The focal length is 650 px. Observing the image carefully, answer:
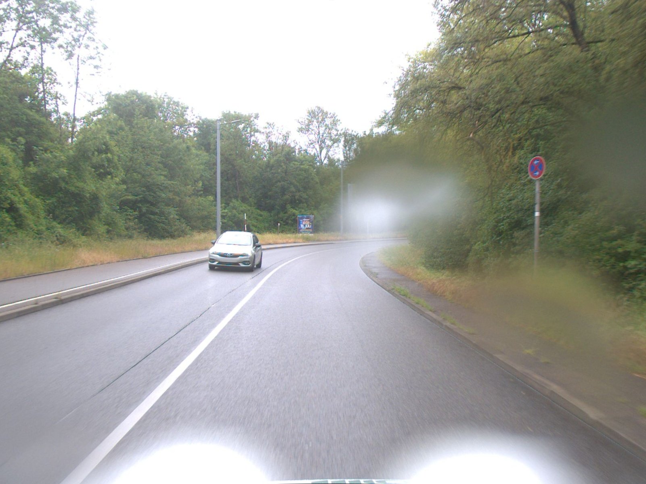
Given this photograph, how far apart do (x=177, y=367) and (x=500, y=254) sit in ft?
49.5

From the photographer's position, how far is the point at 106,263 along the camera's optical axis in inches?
984

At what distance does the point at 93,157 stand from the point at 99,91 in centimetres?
927

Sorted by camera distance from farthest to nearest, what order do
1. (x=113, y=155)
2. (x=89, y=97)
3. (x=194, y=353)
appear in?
(x=89, y=97) → (x=113, y=155) → (x=194, y=353)

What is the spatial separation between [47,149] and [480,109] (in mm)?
25424

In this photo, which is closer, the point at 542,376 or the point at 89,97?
the point at 542,376

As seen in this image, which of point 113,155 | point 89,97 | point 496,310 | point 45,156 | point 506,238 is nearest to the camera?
point 496,310

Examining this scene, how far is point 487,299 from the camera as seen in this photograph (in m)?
13.9

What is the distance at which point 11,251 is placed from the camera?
22.0 m

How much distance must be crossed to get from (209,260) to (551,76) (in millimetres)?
20864

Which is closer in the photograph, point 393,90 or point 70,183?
point 393,90

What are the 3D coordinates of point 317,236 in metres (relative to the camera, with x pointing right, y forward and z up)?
(-0.57, 76.67, 0.64)

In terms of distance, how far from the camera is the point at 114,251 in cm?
2732

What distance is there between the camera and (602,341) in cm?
823

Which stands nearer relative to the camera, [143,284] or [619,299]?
[619,299]

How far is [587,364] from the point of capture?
7.71 m

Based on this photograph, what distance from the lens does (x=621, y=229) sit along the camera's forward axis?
12582mm

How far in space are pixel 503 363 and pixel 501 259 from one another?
474 inches

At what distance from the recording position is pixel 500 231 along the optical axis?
20.6 metres

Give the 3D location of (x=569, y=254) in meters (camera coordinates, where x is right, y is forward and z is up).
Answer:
(5.01, 13.19, -0.24)

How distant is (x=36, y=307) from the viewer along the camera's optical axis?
11.8m

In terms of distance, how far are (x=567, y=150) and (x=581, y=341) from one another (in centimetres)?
1091

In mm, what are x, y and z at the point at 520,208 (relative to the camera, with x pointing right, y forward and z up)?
(5905, 19474, 965)
